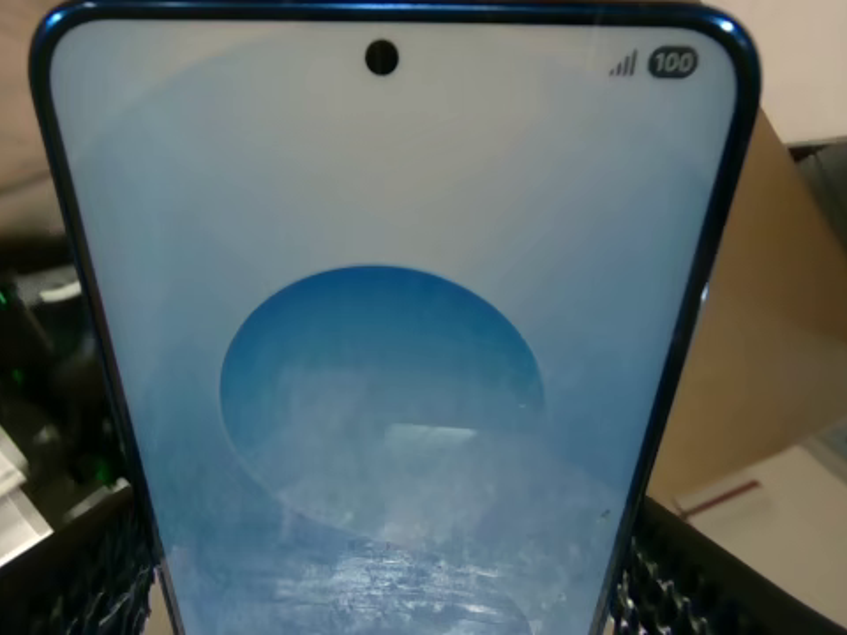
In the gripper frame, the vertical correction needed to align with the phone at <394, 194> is 2.2 inches up.
